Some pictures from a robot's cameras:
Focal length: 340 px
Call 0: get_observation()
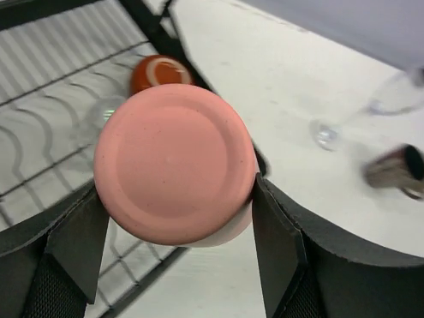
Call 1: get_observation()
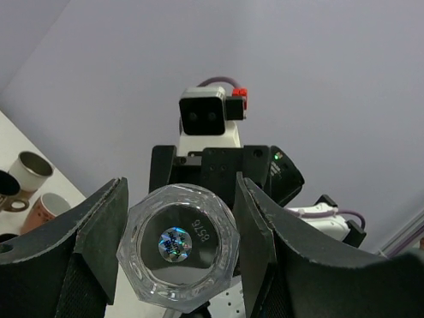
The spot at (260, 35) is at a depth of 81 centimetres.
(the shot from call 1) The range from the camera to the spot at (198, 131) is 31 centimetres.
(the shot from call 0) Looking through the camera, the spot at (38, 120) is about 39 centimetres away.
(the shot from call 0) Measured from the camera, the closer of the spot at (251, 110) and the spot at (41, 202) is the spot at (41, 202).
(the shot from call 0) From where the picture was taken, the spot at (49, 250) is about 9 centimetres away.
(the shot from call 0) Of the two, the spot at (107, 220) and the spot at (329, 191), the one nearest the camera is the spot at (107, 220).
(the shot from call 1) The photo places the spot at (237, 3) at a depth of 81 centimetres.
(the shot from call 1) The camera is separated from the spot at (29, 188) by 65 centimetres.
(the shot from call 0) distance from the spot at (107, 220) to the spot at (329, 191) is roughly 49 centimetres
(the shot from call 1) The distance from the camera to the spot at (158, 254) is 14 centimetres.
